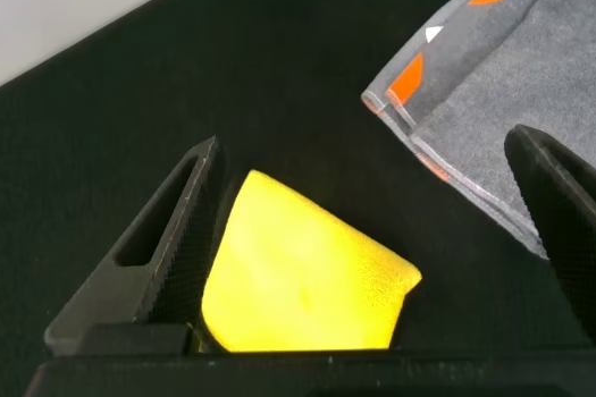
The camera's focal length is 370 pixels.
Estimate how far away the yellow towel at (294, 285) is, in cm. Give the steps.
True size ≈ 12.6 cm
Opposite edges: (219, 249), (391, 331)
Apparent size = √((391 − 219)² + (331 − 249)²) = 191 px
Distance = focal length × true size / apparent size = 370 × 12.6 / 191 = 24.4 cm
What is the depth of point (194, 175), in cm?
10.4
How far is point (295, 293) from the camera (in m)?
0.242
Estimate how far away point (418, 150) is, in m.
0.298
